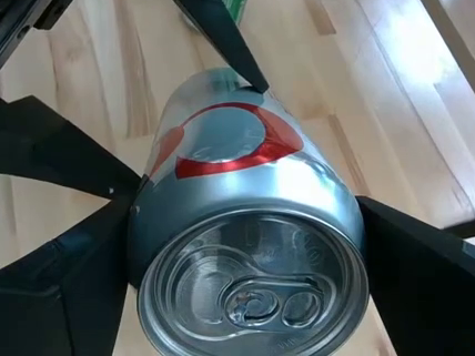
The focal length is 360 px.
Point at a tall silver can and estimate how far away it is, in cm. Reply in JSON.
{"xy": [248, 267], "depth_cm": 8.5}
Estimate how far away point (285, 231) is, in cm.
8.1
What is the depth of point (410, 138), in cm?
36.9
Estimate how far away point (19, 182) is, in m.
0.297
